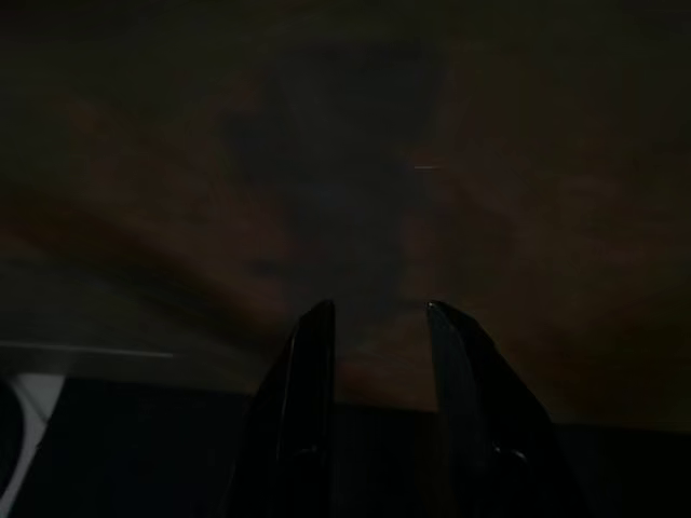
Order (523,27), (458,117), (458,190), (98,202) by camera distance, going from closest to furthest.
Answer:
1. (523,27)
2. (458,117)
3. (458,190)
4. (98,202)

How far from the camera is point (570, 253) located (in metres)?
0.199

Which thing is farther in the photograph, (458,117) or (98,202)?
(98,202)

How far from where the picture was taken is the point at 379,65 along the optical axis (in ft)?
0.406

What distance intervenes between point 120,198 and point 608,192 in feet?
0.679

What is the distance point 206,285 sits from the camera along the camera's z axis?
291 mm

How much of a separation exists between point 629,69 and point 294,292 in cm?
21.3

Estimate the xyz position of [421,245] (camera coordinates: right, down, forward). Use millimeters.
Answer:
(38, -2, 209)

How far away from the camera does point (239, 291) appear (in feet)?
0.964

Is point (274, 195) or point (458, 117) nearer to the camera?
point (458, 117)

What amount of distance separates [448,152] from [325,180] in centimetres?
4.9

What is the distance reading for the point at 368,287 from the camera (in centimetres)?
26.0

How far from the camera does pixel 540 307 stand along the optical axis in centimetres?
25.5

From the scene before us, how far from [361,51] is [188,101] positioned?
0.062 metres

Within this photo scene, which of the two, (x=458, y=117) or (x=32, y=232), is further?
(x=32, y=232)

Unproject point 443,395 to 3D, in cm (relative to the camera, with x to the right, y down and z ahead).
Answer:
(2.2, 3.2, 9.4)

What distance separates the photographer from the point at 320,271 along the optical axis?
249mm

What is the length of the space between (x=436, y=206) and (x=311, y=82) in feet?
0.248

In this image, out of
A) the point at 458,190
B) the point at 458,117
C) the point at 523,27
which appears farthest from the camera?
the point at 458,190

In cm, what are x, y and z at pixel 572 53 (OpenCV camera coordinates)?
(6.1, -5.1, 11.4)

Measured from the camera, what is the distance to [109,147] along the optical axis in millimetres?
171

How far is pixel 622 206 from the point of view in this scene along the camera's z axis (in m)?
0.166

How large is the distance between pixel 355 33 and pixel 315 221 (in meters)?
0.099
